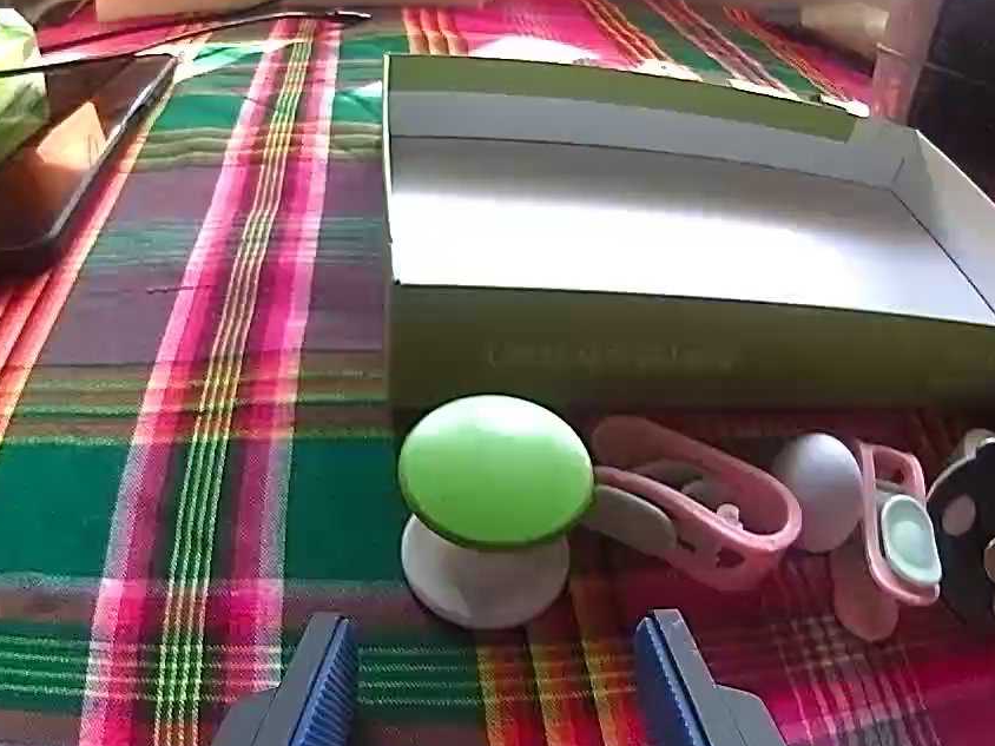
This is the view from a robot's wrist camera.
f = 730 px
- Range to the phone, in centimeters?
- 19.9 cm
- how far apart the green knob seen at x=492, y=470 and the box seen at x=597, y=237
I need it in centimeters.
- 12.9 cm
- For my lab report, what is the width of the green knob, in centimeters?
- 3.3 cm
- Which is nearer in depth, the box seen at x=597, y=237 or the green knob?
- the green knob
